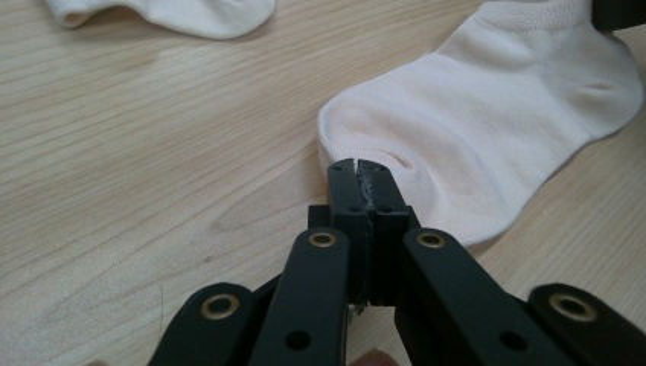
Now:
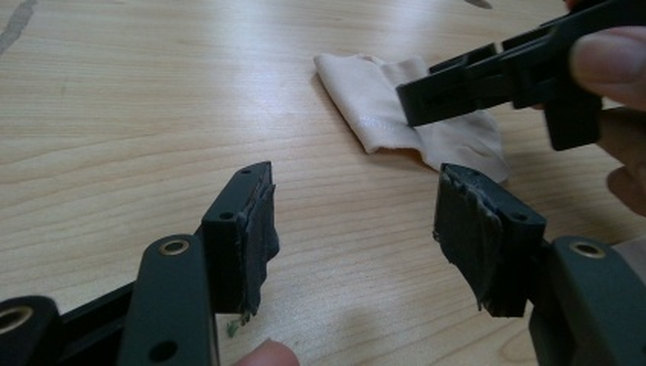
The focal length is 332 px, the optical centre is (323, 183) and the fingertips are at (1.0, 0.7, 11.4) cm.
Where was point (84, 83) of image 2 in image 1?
out of view
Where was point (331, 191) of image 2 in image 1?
[8, 89]
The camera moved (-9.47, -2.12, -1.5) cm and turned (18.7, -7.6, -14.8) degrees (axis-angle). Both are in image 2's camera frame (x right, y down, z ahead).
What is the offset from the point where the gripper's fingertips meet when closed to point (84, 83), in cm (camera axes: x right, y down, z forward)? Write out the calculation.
In image 1: out of view, so can't triangulate
Depth ≈ 17.1 cm
Right of the camera = (x - centre x) * depth / focal length = (84 - 323) * 17.1 / 332 = -12.3 cm
Down from the camera = (y - centre y) * depth / focal length = (83 - 183) * 17.1 / 332 = -5.2 cm
Offset = (right, down, depth) - fingertips = (-12.3, -5.2, 17.1) - (1.0, 0.7, 11.4) = (-13.3, -5.9, 5.7) cm
Between the fingers? no
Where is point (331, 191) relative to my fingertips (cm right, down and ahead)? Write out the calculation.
In image 1: (8, 89)
Lens distortion: small
With the camera's turn undone = (8, 89) rotated by (-18.7, 7.6, 14.8) degrees = (114, 143)
Parallax in x = 114 - 331 = -217 px
Pixels from centre = 114 - 323 = -209 px
Depth = (focal length * move right - pixels from centre * move ahead) / parallax = (332 * (-9.47) - (-209) * (-1.5)) / (-217) = (-3144.04 - 313.5) / (-217) = -3457.54 / (-217) = 15.9 cm
Right of the camera = (x - centre x) * depth / focal length = (331 - 323) * 15.9 / 332 = 0.4 cm
Down from the camera = (y - centre y) * depth / focal length = (191 - 183) * 15.9 / 332 = 0.4 cm
Offset = (right, down, depth) - fingertips = (0.4, 0.4, 15.9) - (1.0, 0.7, 11.4) = (-0.6, -0.3, 4.5) cm
Between the fingers? no
